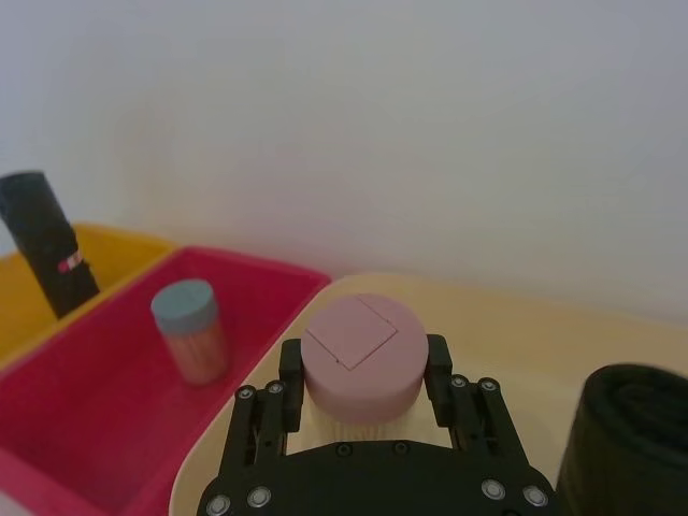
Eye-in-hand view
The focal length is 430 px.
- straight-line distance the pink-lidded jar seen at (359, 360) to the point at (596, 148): 0.26 meters
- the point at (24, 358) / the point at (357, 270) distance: 0.30 meters
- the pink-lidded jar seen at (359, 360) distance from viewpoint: 0.16 meters
